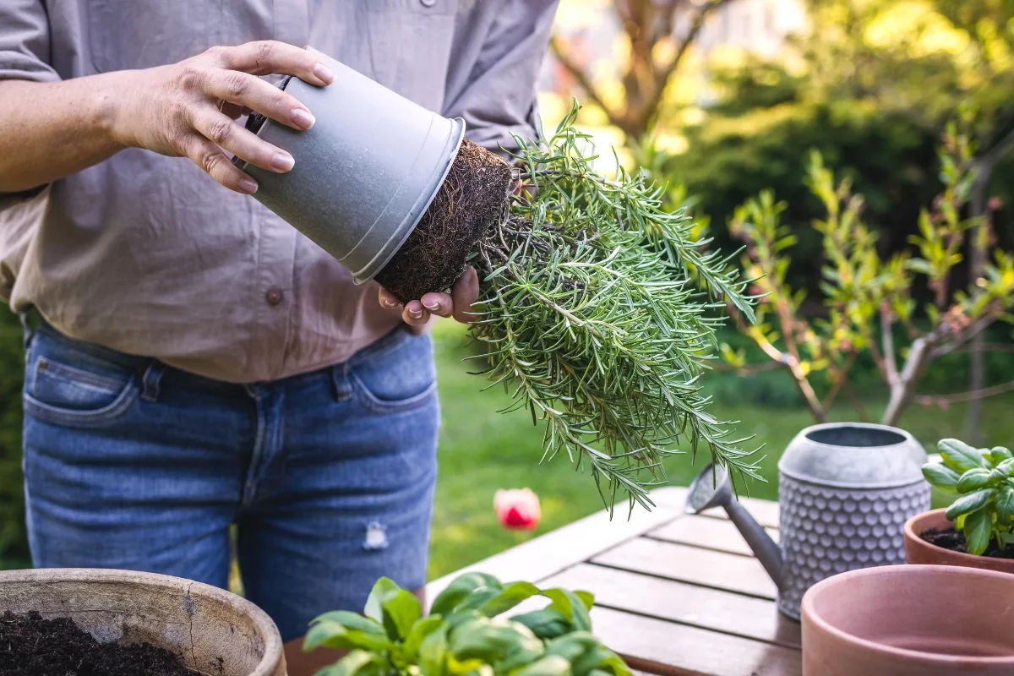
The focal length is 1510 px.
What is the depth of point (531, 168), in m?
1.248
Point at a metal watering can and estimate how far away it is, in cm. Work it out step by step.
Pixel: (828, 504)
Opposite edges: (744, 538), (926, 459)
Apparent size = sqrt((926 - 744)**2 + (538 - 459)**2) = 198 px
Physical size ~ 17.7 cm
Depth = focal length * physical size / apparent size = 1510 * 17.7 / 198 = 135.0 cm
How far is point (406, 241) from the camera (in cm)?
115.6
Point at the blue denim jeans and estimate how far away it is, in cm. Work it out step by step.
Pixel: (237, 471)
Opposite edges: (26, 455), (431, 488)
Apparent size = sqrt((431 - 26)**2 + (488 - 455)**2) = 406 px
Physical size ~ 39.3 cm
Depth = focal length * physical size / apparent size = 1510 * 39.3 / 406 = 146.2 cm
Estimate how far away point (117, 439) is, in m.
1.429
